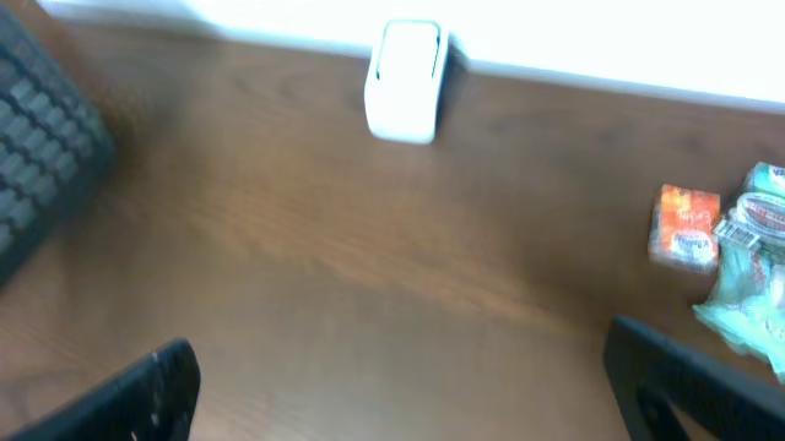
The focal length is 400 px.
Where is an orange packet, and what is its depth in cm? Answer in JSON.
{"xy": [682, 243], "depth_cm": 38.9}
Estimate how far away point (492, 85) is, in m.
0.55
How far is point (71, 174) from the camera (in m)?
0.50
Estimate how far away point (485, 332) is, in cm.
39.8
